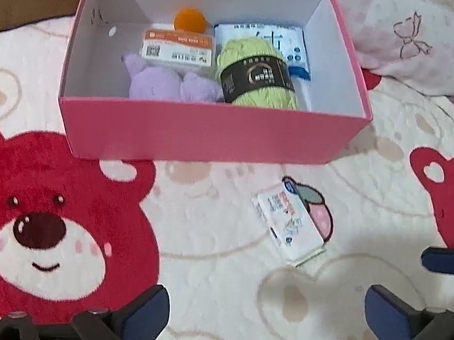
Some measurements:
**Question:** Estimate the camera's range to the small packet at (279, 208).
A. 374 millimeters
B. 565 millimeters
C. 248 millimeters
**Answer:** A.

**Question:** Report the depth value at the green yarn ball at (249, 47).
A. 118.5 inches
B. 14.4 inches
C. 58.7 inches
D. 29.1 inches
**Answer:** B.

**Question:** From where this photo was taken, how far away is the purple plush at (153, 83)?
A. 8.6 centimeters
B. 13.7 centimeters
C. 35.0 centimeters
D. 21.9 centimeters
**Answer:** C.

